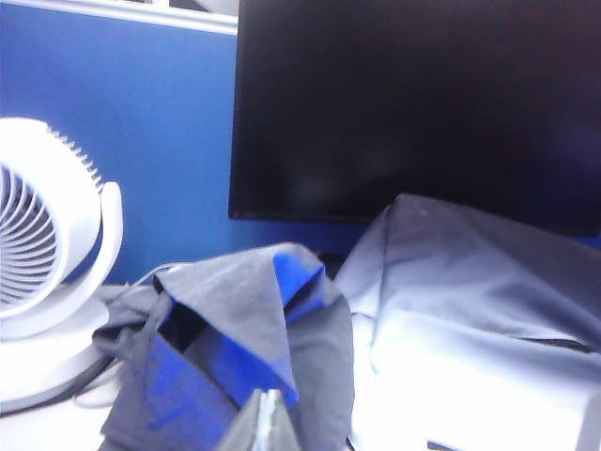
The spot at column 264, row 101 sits 54.1 centimetres from the camera.
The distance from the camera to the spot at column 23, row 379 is 45.8 centimetres.
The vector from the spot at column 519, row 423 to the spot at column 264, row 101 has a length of 43.5 centimetres.
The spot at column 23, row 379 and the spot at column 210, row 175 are 37.4 centimetres apart.
